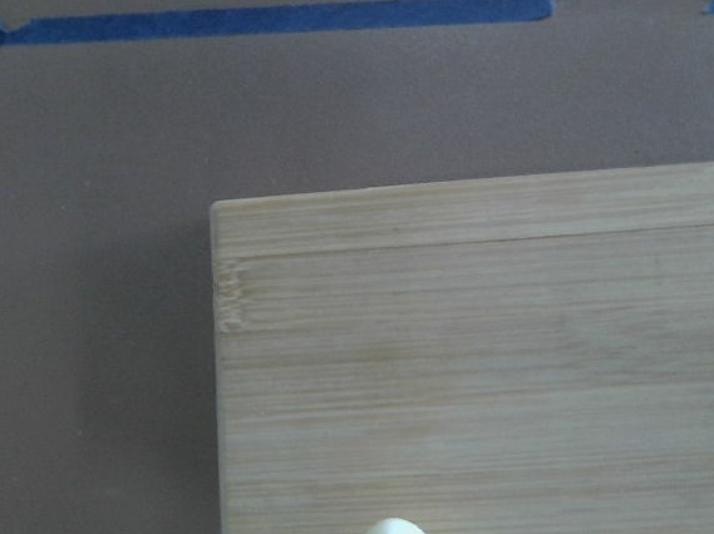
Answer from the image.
In this picture, how far from the camera is pixel column 39, row 261? Round it.
Answer: About 20 cm
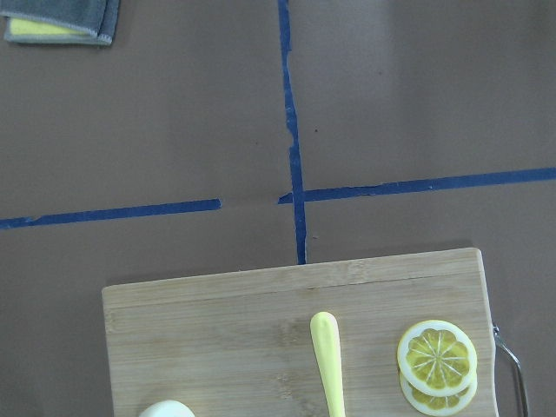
In this picture, how far from the camera is pixel column 369, row 202? Round it.
Answer: About 35 cm
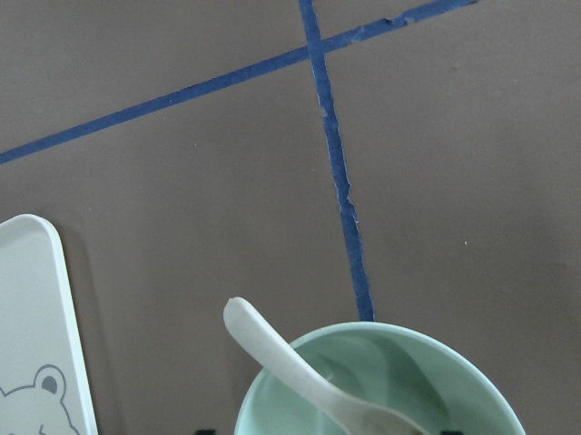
In this picture, how far from the camera is pixel column 551, row 128? Round it.
Answer: About 23 cm
